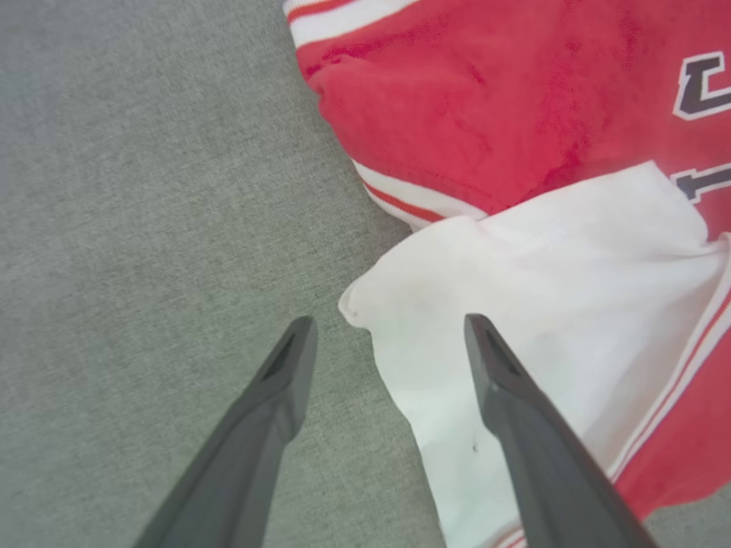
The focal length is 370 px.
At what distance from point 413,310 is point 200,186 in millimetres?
100

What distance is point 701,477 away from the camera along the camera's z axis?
13.3cm

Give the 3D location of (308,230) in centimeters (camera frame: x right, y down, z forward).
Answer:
(-2.3, -1.7, 14.9)

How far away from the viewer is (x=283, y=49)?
0.495 ft

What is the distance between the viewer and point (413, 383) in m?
0.141

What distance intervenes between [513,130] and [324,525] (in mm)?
175

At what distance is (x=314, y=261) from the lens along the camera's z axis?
0.488ft

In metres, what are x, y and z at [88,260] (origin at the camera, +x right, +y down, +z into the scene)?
(-0.116, -0.006, 0.161)

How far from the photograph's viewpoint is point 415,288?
0.133 metres

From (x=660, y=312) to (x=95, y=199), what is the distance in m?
0.232

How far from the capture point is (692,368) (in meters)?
0.126

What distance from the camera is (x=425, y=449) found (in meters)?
0.146

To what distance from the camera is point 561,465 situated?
5.8 centimetres

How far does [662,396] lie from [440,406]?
8.3 centimetres

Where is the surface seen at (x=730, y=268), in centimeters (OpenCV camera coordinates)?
(13.6, -0.2, 12.3)

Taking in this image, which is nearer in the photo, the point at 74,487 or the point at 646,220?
the point at 646,220

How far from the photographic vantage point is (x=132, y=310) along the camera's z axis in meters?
0.158

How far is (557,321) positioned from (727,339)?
66 mm

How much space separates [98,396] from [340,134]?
0.147 metres

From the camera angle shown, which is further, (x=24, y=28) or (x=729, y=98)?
(x=24, y=28)
